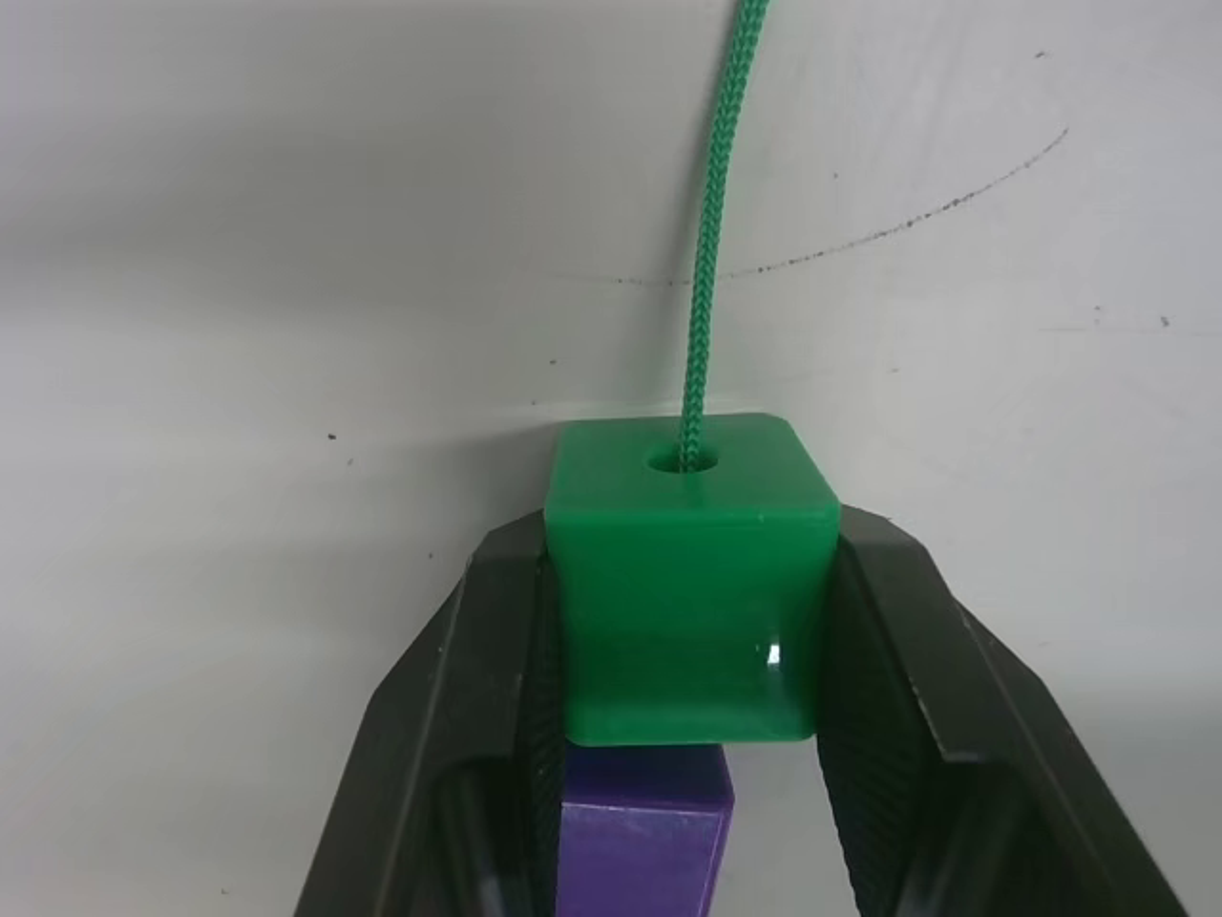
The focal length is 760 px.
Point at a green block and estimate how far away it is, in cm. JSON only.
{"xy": [694, 574], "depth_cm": 7.5}
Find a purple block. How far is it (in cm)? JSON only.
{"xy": [646, 810], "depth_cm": 8.8}
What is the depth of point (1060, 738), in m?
0.060
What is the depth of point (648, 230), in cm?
8.9
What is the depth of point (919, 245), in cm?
9.0
